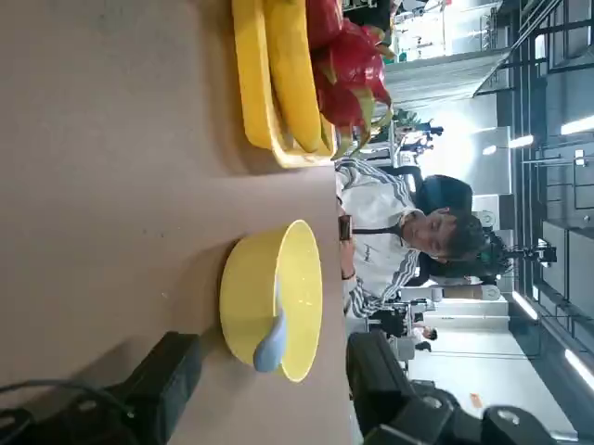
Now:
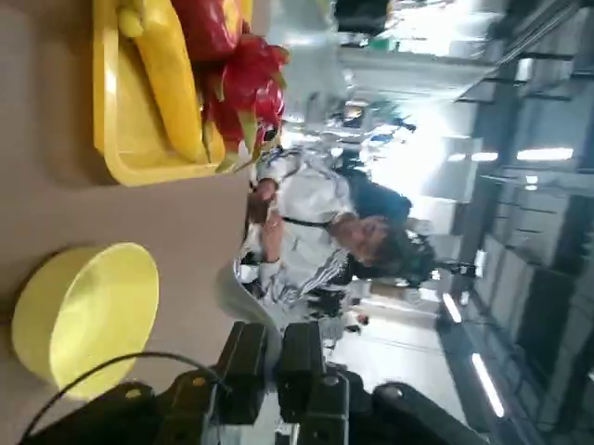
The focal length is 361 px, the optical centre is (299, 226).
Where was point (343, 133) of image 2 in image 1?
[371, 150]
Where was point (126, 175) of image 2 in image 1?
[282, 156]
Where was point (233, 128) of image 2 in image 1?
[346, 111]
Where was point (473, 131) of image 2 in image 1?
[498, 121]
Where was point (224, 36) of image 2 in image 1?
[335, 17]
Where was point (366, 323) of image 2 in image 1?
[434, 338]
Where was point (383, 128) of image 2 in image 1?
[409, 136]
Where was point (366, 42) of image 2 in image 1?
hidden
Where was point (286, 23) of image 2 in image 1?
hidden
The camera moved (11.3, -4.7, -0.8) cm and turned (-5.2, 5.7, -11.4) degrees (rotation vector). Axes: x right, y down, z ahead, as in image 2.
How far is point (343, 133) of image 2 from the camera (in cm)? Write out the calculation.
Match in image 1: (371, 150)
Lens distortion: small
Without the rotation = (371, 150) rotated by (5.2, -5.7, 11.4) degrees = (352, 129)
Disparity in x = 352 - 343 = 9 px, too small to triangulate
Depth by eye ≈ 472.2 cm
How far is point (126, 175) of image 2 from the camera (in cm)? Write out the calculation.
Match in image 1: (282, 156)
Lens distortion: small
Without the rotation = (282, 156) rotated by (5.2, -5.7, 11.4) degrees = (263, 115)
Disparity in x = 263 - 126 = 137 px
Pixels from centre = 263 - 299 = -36 px
Depth = (focal length · move right - pixels from centre · move ahead) / disparity = (361 · 11.3 - (-36) · (-0.8)) / 137 = (4079.3 - 28.8) / 137 = 4050.5 / 137 = 29.6 cm
